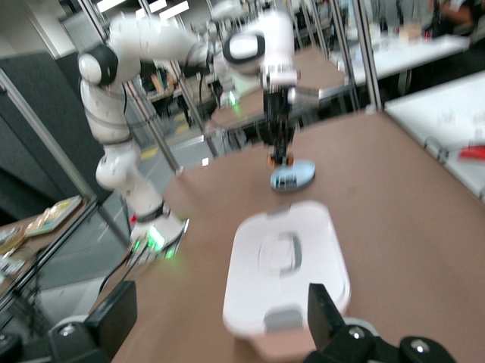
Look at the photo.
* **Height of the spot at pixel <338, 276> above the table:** 16 cm
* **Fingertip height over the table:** 46 cm
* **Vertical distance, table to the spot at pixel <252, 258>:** 16 cm
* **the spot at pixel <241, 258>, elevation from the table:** 16 cm
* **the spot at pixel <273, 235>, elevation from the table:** 17 cm
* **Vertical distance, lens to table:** 58 cm
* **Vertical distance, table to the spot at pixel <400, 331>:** 0 cm
